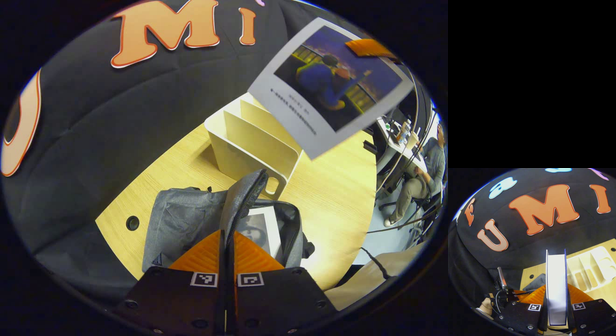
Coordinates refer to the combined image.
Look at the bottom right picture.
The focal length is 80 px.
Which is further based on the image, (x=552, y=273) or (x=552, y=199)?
(x=552, y=199)

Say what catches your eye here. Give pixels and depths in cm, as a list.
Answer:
- bag [537,282]: 58.4 cm
- bookshelf [598,265]: 29.3 cm

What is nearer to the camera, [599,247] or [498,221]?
[599,247]

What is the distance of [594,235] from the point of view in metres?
0.424

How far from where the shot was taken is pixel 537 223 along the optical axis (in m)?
0.420

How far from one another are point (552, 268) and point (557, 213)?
1.244 feet

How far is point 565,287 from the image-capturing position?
10.0 cm

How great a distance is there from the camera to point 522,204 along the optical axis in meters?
0.333

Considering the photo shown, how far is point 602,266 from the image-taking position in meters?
0.261

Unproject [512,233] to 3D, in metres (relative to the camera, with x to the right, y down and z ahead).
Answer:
(-0.141, -0.137, 0.490)

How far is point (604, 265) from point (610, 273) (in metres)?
0.069

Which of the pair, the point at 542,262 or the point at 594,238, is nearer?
the point at 594,238

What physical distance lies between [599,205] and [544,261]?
73.2 cm

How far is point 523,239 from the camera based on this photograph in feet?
1.708

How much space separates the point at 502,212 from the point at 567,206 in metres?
0.380

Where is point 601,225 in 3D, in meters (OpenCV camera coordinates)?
(0.491, -0.243, 0.340)

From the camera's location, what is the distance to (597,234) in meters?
0.414

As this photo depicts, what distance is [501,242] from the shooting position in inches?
21.81
